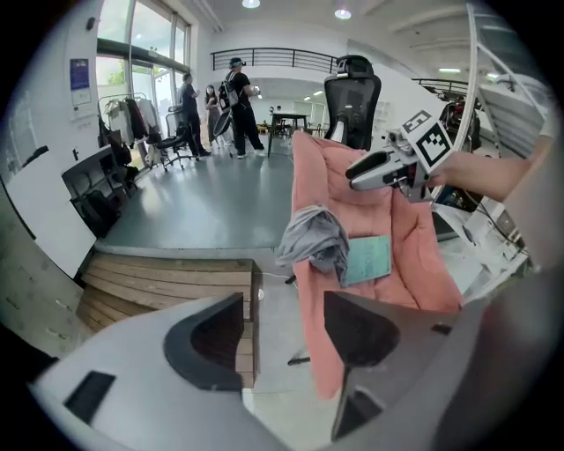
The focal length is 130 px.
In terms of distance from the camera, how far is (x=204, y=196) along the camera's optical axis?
1.237 meters

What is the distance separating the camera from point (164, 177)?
167.2 cm

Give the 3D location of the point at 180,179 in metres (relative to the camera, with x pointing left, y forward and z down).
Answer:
(1.506, 1.585, -0.671)

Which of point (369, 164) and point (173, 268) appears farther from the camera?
point (173, 268)

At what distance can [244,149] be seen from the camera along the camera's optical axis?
7.533ft

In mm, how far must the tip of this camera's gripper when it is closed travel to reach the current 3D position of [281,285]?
938

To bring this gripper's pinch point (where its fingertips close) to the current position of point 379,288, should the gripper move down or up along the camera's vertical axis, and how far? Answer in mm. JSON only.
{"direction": "down", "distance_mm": 214}

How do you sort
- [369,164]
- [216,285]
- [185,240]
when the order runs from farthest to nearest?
[185,240] → [216,285] → [369,164]

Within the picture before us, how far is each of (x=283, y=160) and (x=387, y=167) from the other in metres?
2.246

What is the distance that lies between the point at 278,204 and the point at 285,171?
0.871 m

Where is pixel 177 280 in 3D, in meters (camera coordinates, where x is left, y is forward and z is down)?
(0.672, 0.670, 0.355)

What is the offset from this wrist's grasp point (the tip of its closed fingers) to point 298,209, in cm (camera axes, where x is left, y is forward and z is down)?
(-3.4, 25.3, -9.7)

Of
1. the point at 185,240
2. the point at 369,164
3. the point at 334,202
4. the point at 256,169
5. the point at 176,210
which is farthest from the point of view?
the point at 256,169

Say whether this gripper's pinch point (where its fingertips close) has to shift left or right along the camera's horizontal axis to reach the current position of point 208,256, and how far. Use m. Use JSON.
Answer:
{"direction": "left", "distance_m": 0.502}

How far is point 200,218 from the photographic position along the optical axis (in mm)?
986

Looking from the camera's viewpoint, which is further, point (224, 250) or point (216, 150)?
point (216, 150)

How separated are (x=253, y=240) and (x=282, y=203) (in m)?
0.480

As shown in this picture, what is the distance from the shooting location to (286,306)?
0.844 m

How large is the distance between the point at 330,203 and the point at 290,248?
0.250 m

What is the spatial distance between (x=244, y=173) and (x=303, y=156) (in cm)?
150.3

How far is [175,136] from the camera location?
1761 millimetres

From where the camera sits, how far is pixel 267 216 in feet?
3.409

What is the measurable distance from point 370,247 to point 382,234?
0.100m

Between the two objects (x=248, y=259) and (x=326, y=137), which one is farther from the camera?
(x=326, y=137)

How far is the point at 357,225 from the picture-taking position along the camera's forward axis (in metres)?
0.486

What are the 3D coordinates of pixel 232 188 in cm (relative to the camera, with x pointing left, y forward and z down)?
(56.0, 137.0, -39.8)

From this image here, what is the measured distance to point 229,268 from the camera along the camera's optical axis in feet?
2.551
